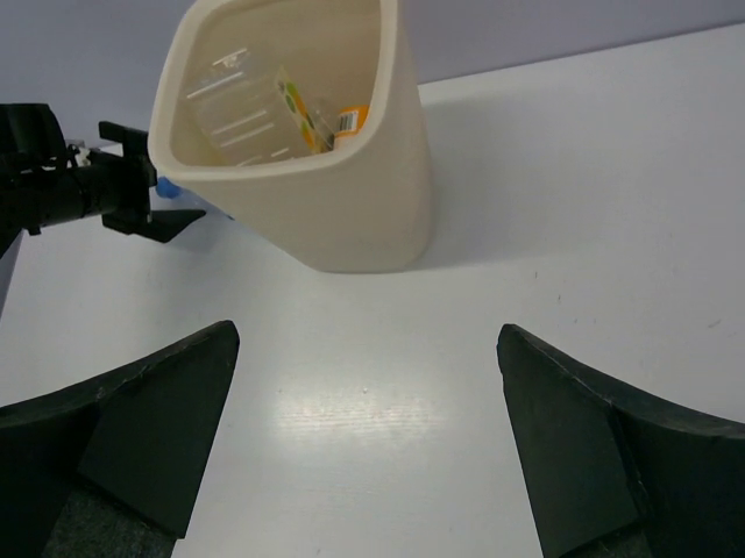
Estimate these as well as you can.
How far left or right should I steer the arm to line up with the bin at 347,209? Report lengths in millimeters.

Roughly 25 mm left for the bin at 347,209.

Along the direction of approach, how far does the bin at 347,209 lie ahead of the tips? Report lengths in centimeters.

Roughly 20 cm.

